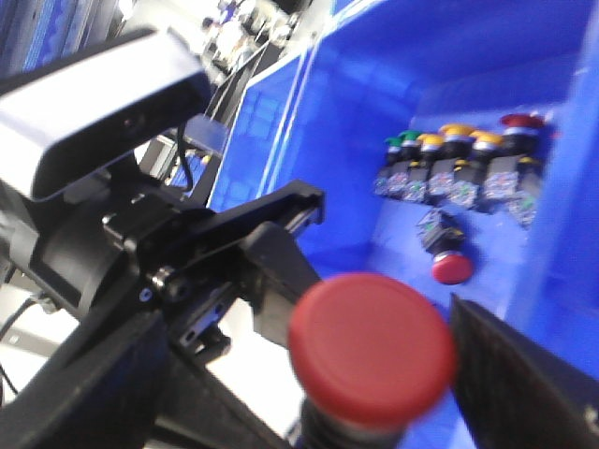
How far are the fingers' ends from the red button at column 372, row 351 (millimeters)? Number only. 19
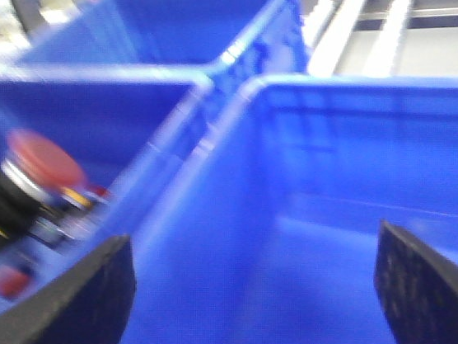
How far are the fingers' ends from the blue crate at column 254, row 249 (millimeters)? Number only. 314
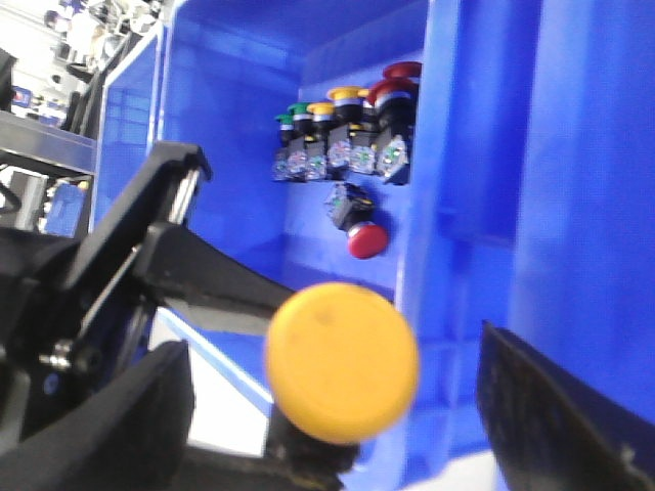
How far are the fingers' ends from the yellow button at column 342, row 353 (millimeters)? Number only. 5
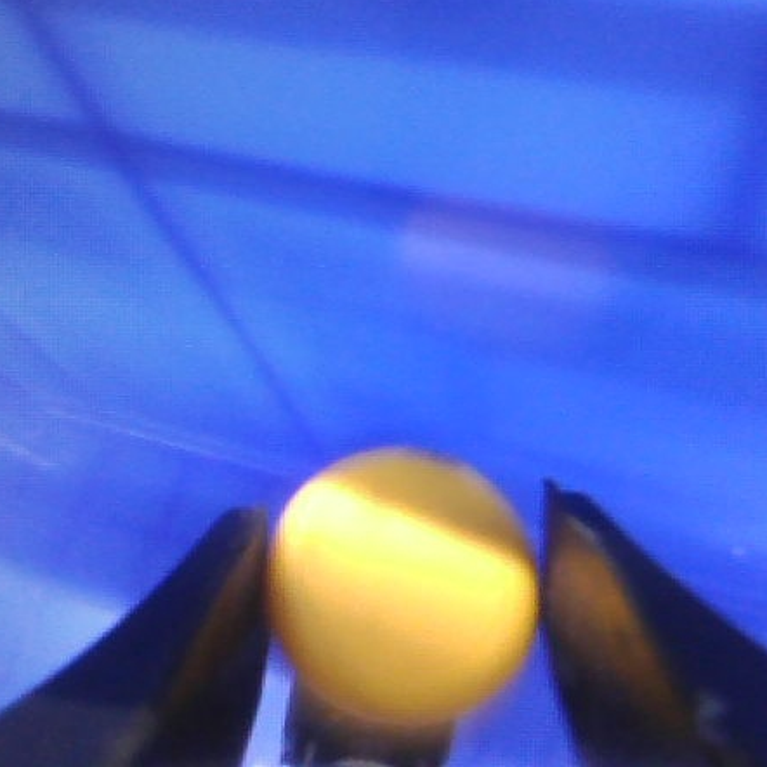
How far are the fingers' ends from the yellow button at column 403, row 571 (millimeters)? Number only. 8
